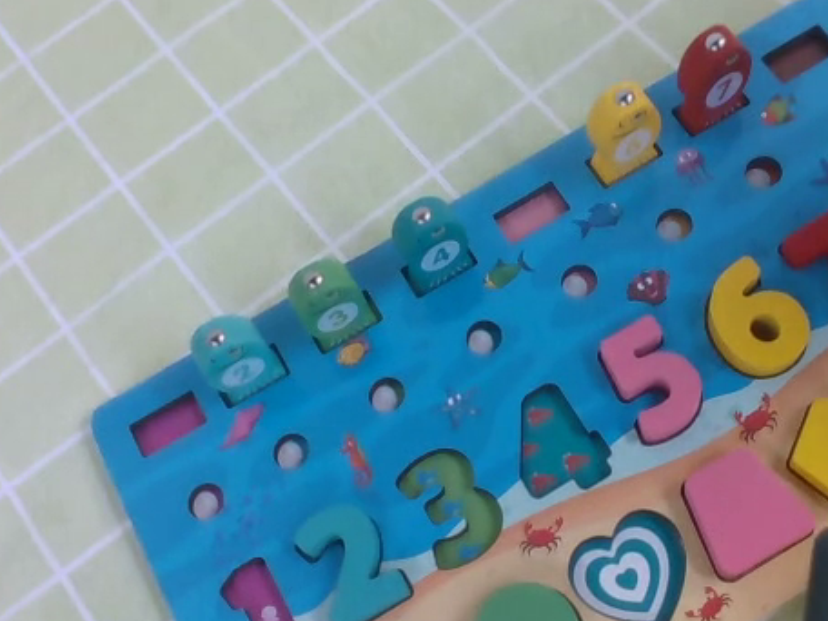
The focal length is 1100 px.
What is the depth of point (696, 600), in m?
0.34
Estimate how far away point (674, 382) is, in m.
0.36
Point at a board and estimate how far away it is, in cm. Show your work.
Pixel: (425, 491)
Edges: (538, 153), (796, 593)
Apparent size = sqrt((796 - 538)^2 + (593 - 153)^2) = 510 px
Real size: about 18.0 cm
Depth = focal length * real size / apparent size = 1100 * 18.0 / 510 = 38.8 cm
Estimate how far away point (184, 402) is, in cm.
39.3
